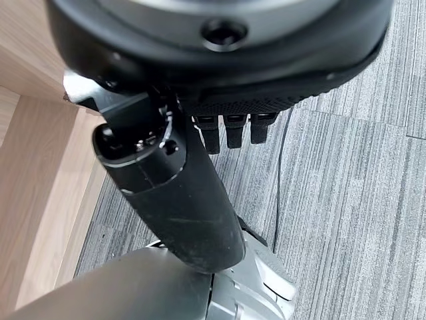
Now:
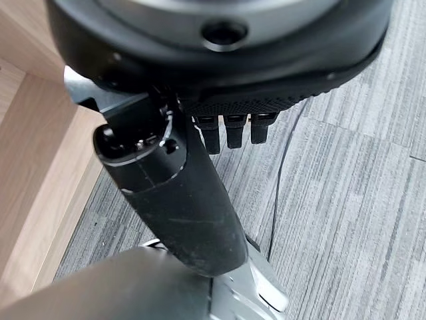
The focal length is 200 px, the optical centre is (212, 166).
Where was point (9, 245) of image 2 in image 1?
[22, 265]
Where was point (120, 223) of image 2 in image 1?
[127, 232]
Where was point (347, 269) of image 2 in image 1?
[355, 253]
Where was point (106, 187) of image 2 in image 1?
[109, 199]
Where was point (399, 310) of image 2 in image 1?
[411, 289]
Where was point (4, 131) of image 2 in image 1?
[5, 155]
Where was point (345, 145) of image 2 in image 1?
[340, 131]
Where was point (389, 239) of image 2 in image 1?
[394, 219]
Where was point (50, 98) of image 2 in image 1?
[46, 117]
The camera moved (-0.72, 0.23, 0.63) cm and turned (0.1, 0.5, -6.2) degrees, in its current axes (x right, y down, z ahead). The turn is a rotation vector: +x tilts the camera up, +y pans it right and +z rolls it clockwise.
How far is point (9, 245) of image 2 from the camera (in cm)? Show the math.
In image 1: (22, 265)
Lens distortion: small
Corrected for the turn = (22, 265) rotated by (-0.1, -0.5, 6.2) degrees = (9, 245)
Disparity in x = 9 - 9 = 0 px, too small to triangulate
Depth ≈ 49.0 cm
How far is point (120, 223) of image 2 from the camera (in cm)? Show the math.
In image 1: (127, 232)
Lens distortion: small
Corrected for the turn = (127, 232) rotated by (-0.1, -0.5, 6.2) degrees = (118, 223)
Disparity in x = 118 - 120 = -2 px, too small to triangulate
Depth ≈ 56.7 cm
